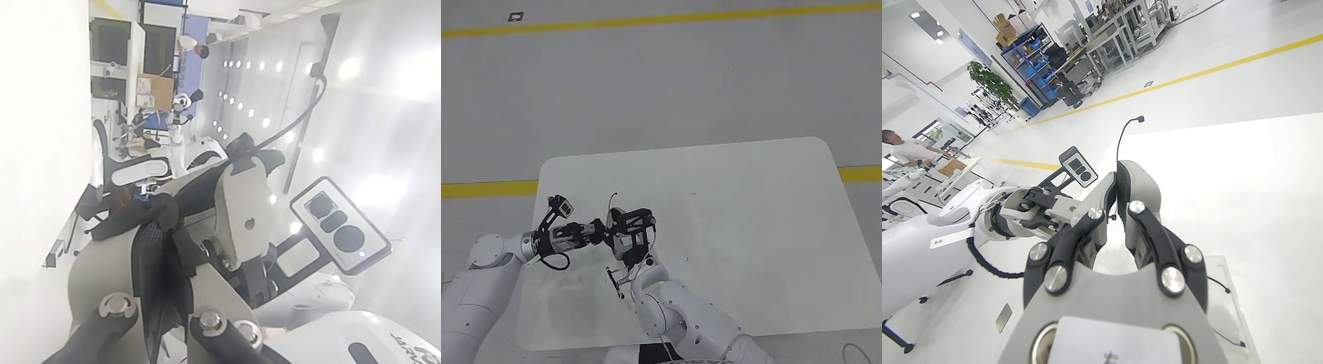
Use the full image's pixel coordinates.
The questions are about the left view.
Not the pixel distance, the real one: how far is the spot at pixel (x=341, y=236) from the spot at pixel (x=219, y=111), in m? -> 6.951m
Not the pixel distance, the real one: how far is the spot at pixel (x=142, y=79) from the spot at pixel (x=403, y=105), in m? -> 3.998m
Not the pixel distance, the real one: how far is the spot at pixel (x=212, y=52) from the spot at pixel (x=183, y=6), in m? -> 1.276m
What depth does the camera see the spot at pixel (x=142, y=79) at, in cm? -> 228.3cm
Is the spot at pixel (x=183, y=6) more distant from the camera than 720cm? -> no
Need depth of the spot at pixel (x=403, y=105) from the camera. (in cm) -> 500.6cm
